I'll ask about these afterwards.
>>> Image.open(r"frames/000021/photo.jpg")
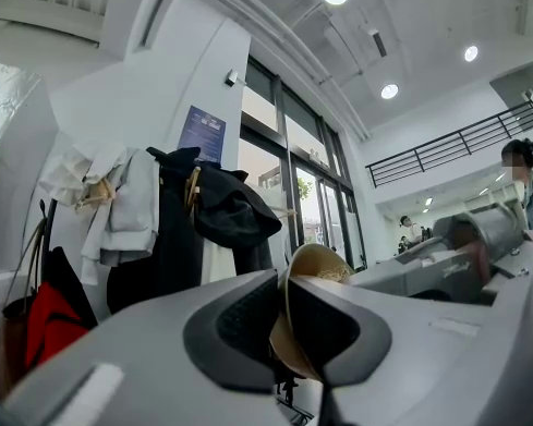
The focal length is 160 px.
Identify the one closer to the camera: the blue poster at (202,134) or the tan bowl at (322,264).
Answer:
The tan bowl.
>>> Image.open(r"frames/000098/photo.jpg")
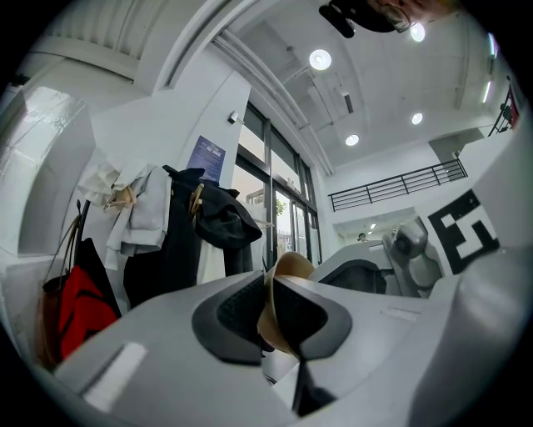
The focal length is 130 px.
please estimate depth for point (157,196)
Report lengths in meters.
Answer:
About 0.43 meters.
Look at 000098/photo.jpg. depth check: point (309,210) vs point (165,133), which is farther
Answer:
Point (309,210).
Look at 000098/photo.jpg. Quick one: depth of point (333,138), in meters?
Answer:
About 4.32 meters.
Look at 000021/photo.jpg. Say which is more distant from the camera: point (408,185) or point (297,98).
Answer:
Point (408,185).
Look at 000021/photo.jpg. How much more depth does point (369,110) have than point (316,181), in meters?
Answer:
About 1.37 meters.
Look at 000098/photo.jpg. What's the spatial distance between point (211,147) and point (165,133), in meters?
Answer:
About 0.44 meters.
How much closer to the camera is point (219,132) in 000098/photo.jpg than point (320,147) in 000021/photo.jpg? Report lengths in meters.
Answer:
2.38 meters.
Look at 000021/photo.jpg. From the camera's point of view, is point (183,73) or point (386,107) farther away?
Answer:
Point (386,107).
